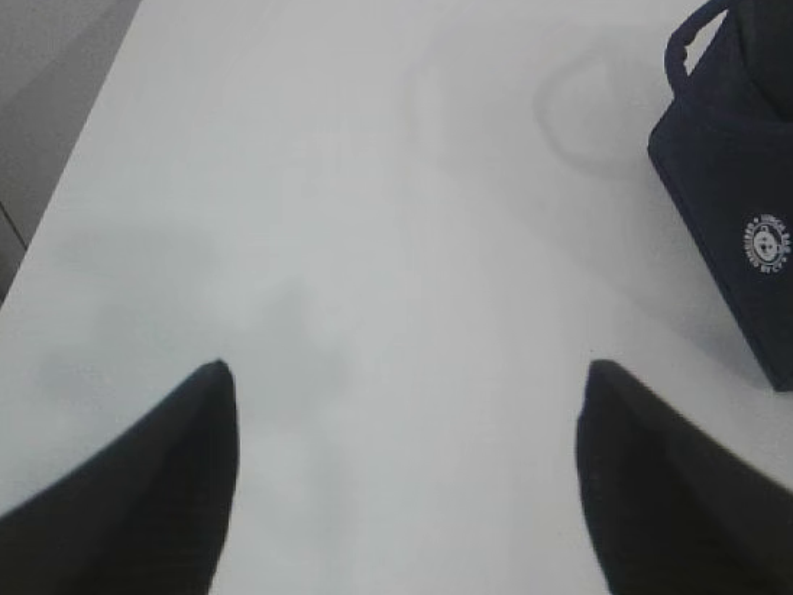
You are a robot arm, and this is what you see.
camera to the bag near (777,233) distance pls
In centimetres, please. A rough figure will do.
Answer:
34 centimetres
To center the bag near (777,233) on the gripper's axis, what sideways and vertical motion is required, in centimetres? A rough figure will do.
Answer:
18 centimetres to the right, 5 centimetres down
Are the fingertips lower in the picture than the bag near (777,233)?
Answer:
yes
